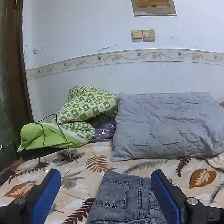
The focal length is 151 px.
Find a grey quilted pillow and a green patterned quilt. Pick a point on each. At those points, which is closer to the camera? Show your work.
Grey quilted pillow: at (172, 126), depth ≈ 66.8 cm
Green patterned quilt: at (87, 114), depth ≈ 85.1 cm
Depths: 66.8 < 85.1
Closer: grey quilted pillow
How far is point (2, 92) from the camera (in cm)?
97.5
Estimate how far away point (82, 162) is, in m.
0.73
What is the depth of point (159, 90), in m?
1.02
